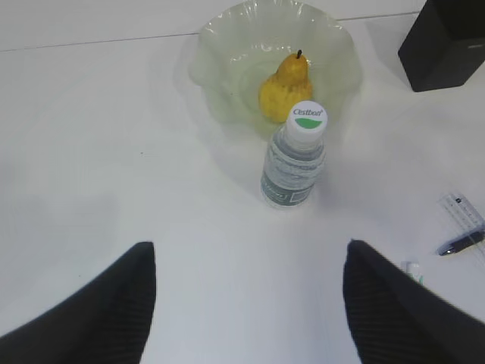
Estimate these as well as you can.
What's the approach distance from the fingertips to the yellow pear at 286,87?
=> 34.9 centimetres
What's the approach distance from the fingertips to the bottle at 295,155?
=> 20.8 centimetres
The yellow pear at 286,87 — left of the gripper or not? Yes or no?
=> No
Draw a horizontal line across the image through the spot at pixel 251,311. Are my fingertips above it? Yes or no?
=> Yes
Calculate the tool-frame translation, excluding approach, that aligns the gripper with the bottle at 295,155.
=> Right: 4.3 centimetres, then down: 3.2 centimetres
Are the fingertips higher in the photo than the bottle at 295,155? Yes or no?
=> No
